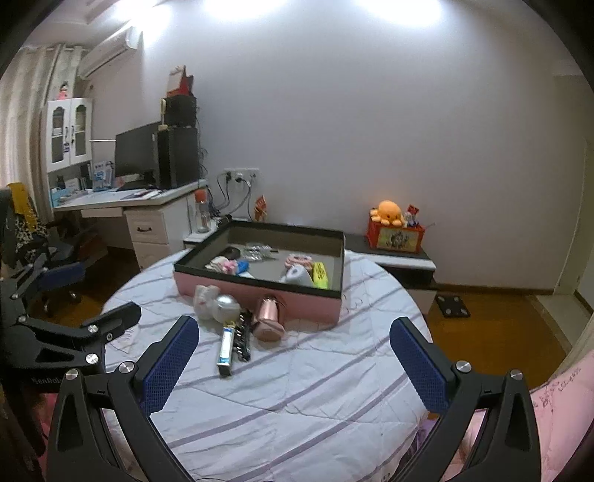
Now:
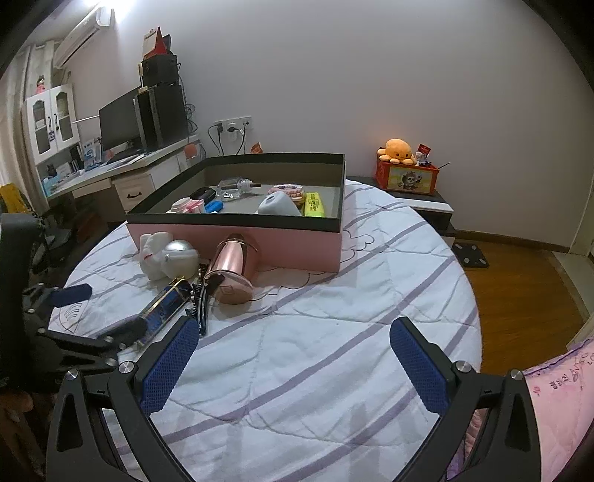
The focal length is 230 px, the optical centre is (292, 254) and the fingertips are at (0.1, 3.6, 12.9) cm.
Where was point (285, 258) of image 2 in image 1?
[302, 312]
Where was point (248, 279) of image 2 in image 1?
[282, 326]
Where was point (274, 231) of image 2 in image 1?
[296, 294]
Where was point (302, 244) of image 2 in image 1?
[315, 305]
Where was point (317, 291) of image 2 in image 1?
[324, 335]
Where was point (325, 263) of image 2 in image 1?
[329, 317]
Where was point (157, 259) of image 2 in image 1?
[208, 305]
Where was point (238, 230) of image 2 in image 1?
[271, 292]
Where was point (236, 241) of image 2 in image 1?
[271, 300]
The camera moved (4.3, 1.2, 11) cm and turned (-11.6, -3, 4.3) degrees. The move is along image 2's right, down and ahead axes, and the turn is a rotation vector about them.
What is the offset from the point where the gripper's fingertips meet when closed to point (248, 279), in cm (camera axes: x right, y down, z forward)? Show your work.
Same point in image 1: (282, 326)
Lens distortion: small
Without the rotation = (282, 326) rotated by (11.6, 3, -4.3) degrees = (298, 277)
Parallax in x = 298 - 248 = 50 px
Pixels from centre = 298 - 292 = 6 px
Depth = (focal length * move right - pixels from centre * move ahead) / parallax = (230 * 4.3 - 6 * 11) / 50 = (989 - 66) / 50 = 923 / 50 = 18.5 cm
Right of the camera = (x - centre x) * depth / focal length = (248 - 292) * 18.5 / 230 = -3.5 cm
Down from the camera = (y - centre y) * depth / focal length = (279 - 254) * 18.5 / 230 = 2.0 cm
Offset = (right, down, depth) - fingertips = (-3.5, 2.0, 18.5) - (0.1, 3.6, 12.9) = (-3.6, -1.6, 5.6) cm
Between the fingers? no
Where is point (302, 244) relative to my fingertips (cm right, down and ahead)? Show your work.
Same point in image 1: (315, 305)
Lens distortion: small
Without the rotation = (315, 305) rotated by (11.6, 3, -4.3) degrees = (329, 256)
Parallax in x = 329 - 302 = 27 px
Pixels from centre = 329 - 292 = 37 px
Depth = (focal length * move right - pixels from centre * move ahead) / parallax = (230 * 4.3 - 37 * 11) / 27 = (989 - 407) / 27 = 582 / 27 = 21.6 cm
Right of the camera = (x - centre x) * depth / focal length = (302 - 292) * 21.6 / 230 = 0.9 cm
Down from the camera = (y - centre y) * depth / focal length = (244 - 254) * 21.6 / 230 = -0.9 cm
Offset = (right, down, depth) - fingertips = (0.9, -0.9, 21.6) - (0.1, 3.6, 12.9) = (0.8, -4.5, 8.7) cm
Between the fingers? no
